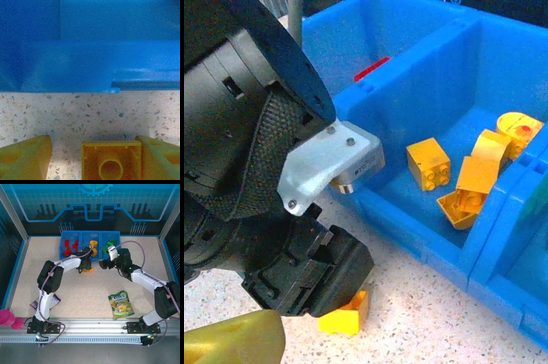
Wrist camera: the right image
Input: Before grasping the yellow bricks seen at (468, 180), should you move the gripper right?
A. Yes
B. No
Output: A
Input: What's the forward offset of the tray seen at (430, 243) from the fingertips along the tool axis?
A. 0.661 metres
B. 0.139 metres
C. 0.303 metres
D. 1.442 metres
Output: B
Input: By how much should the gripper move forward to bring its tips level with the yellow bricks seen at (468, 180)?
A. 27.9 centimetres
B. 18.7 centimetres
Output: B
